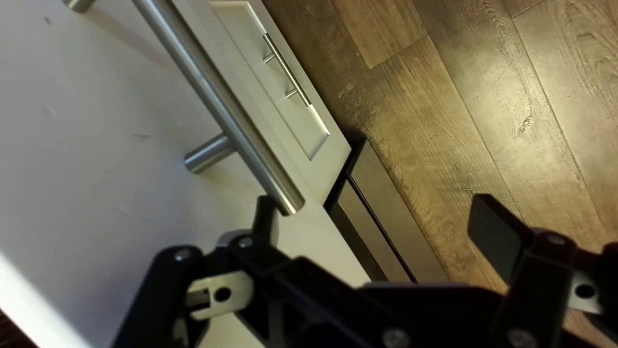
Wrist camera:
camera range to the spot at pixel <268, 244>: 113 mm
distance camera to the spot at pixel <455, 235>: 1061 mm
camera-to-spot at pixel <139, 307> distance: 86 mm
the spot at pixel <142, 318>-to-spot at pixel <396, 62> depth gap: 831 mm
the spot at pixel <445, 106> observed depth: 924 mm
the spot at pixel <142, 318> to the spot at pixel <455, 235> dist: 1097 mm
